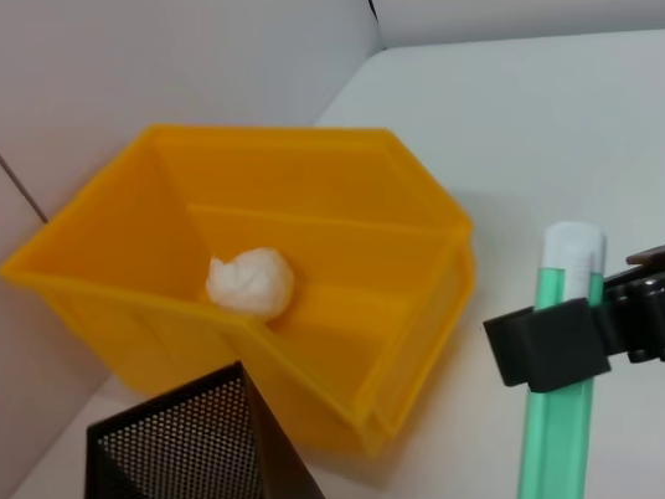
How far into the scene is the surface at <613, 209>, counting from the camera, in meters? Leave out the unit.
0.473
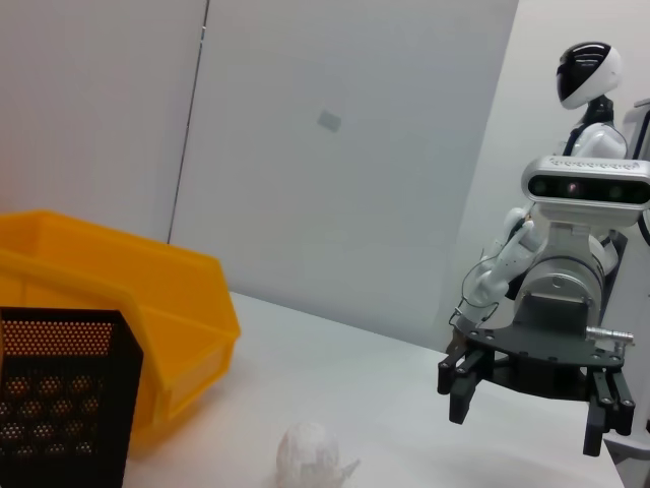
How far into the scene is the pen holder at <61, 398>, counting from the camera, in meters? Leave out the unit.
0.334
